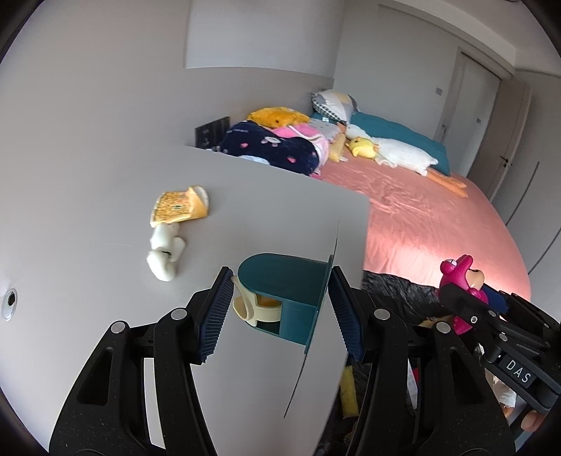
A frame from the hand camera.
depth from camera for the teal card package at (284,298)
Options: 2.0 centimeters | 0.9 centimeters | 4.3 centimeters | 9.4 centimeters
=> 9.4 centimeters
depth from camera for the spot at pixel (368,115)
Options: 170.9 centimeters | 88.4 centimeters
=> 170.9 centimeters
depth from camera for the table at (263,196)
Options: 70.3 centimeters | 130.3 centimeters | 20.5 centimeters | 37.9 centimeters
=> 37.9 centimeters
depth from camera for the white scrap at (164,253)
Options: 21.8 centimeters | 12.2 centimeters | 6.8 centimeters | 39.1 centimeters
=> 21.8 centimeters
depth from camera for the yellow wrapper at (178,210)
Options: 28.8 centimeters | 48.1 centimeters
=> 28.8 centimeters
depth from camera for the spot at pixel (363,139)
Options: 53.6 centimeters | 134.4 centimeters | 84.9 centimeters
=> 134.4 centimeters
Let me know the depth of the spot at pixel (173,181).
Options: 38.5 centimeters | 75.6 centimeters
=> 38.5 centimeters
Which has the larger distance to the camera, the spot at pixel (338,74) or the spot at pixel (271,356)?
Options: the spot at pixel (338,74) | the spot at pixel (271,356)
=> the spot at pixel (338,74)
